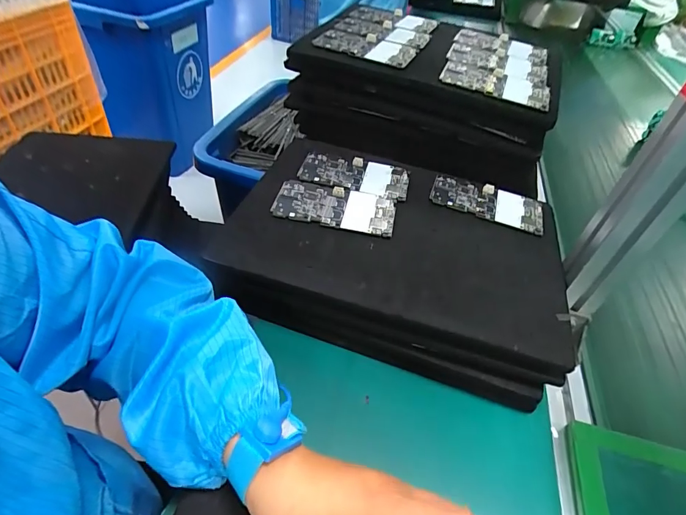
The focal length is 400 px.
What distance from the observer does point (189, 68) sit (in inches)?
58.00

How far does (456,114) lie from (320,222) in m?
0.23

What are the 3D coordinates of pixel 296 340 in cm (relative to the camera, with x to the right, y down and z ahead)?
(-4.8, 8.6, 41.6)

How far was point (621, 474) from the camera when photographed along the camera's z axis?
0.32m

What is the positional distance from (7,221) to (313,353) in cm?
27.7

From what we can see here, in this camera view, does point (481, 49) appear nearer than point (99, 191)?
Yes

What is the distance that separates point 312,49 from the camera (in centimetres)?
50.0

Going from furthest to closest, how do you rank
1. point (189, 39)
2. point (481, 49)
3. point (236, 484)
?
point (189, 39), point (481, 49), point (236, 484)

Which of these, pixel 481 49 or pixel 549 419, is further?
pixel 481 49

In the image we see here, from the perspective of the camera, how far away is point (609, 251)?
361mm

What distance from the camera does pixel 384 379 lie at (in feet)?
1.34

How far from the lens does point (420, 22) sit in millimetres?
566

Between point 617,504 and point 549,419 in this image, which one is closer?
point 617,504

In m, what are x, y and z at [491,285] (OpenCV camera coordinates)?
(0.148, 0.028, 0.396)

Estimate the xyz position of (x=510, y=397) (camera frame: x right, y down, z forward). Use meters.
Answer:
(0.151, 0.126, 0.361)

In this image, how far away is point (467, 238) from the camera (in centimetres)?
43.7

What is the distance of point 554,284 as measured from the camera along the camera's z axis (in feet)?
1.30

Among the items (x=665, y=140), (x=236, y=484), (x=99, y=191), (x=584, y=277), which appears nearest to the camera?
(x=236, y=484)

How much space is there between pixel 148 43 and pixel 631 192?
138.6 centimetres

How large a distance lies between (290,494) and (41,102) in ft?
3.31

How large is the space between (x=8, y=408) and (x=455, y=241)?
1.253 feet

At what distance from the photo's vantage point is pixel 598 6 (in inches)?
50.08

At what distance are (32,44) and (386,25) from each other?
2.442 ft
